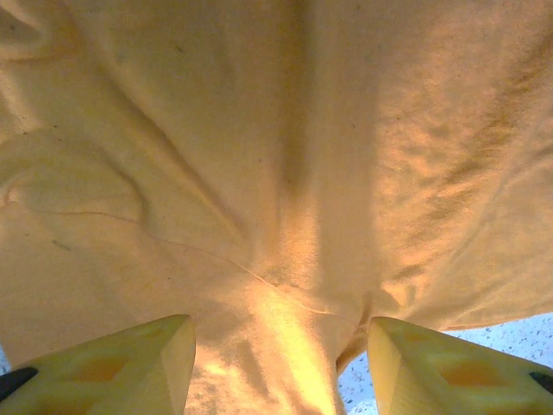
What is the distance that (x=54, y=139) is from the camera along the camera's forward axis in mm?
129

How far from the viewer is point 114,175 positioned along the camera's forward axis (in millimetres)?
139

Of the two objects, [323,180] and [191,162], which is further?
[323,180]

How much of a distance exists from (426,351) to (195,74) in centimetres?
12.2

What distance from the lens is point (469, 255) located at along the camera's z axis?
0.685 feet

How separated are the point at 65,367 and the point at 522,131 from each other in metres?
0.229

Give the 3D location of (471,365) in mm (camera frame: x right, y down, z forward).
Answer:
(39, 32, 69)

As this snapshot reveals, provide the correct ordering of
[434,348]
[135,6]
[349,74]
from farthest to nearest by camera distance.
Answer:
[349,74]
[135,6]
[434,348]

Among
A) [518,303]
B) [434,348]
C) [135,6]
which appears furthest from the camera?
[518,303]

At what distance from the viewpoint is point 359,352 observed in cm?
20.3

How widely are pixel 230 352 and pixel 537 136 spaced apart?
0.208 m

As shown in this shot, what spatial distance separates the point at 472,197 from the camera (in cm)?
19.6

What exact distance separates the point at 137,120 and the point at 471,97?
0.526ft

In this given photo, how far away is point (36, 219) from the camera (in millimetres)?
135

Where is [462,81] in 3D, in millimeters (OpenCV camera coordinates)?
(92, -62, 172)

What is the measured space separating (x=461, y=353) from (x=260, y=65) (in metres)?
0.122

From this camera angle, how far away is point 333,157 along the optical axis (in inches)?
6.45

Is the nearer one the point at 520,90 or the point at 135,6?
the point at 135,6

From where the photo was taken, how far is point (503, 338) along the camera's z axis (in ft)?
0.796

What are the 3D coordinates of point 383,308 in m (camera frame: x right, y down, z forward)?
(0.062, 0.058, 0.201)

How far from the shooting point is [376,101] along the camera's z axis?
0.162m

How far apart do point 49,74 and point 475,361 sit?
153 mm

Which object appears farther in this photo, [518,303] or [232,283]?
[518,303]
